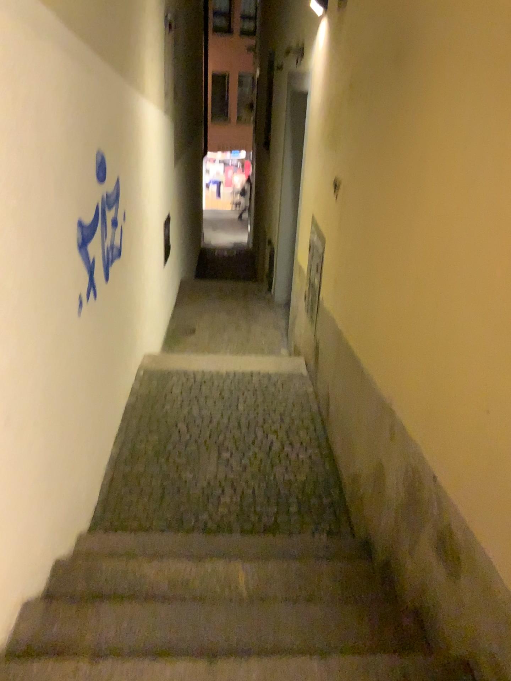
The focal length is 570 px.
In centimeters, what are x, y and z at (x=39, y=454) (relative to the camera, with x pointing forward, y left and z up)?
(186, 70, -40)

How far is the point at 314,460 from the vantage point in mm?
3391

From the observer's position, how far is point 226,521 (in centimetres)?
276

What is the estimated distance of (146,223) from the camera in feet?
14.6

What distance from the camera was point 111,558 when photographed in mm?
2209

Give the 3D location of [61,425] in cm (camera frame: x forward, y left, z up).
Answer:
(212, 72, -35)

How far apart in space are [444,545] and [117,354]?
7.60 ft

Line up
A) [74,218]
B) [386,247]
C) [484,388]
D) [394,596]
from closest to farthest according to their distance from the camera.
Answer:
[484,388] < [394,596] < [74,218] < [386,247]

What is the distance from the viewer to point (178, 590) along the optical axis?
74.3 inches

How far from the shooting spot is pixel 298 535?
104 inches

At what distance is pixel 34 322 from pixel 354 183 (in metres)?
2.04

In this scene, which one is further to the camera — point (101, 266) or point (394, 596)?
point (101, 266)

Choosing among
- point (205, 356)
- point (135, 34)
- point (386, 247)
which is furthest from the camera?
point (205, 356)

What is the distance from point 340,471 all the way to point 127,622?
6.08 ft

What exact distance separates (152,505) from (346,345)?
1357 millimetres

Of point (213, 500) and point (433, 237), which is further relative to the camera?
point (213, 500)

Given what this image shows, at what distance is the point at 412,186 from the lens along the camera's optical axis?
2.11 m

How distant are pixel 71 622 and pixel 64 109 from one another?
171cm

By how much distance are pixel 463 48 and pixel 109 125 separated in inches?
75.7

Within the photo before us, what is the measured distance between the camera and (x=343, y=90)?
3678 millimetres

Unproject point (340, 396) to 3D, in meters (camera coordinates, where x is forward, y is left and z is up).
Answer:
(3.33, -0.51, -0.37)

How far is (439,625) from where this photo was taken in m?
1.64

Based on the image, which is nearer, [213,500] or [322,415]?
[213,500]
